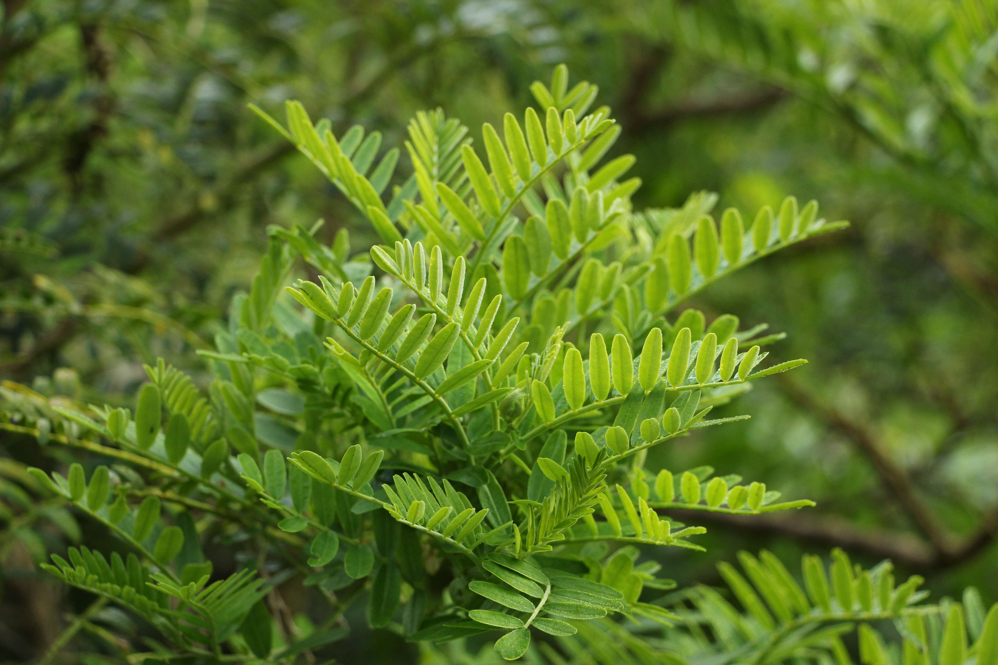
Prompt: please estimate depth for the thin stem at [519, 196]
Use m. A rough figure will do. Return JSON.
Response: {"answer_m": 0.32}

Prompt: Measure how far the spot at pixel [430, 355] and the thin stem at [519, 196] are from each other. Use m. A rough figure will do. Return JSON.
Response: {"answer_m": 0.06}

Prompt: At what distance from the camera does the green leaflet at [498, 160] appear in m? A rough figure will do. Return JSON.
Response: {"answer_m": 0.32}

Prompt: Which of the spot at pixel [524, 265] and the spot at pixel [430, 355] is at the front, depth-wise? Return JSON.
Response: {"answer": "spot at pixel [430, 355]"}

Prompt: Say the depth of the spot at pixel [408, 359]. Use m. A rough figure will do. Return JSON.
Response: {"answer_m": 0.29}

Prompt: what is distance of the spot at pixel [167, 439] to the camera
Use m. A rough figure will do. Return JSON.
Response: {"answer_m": 0.33}

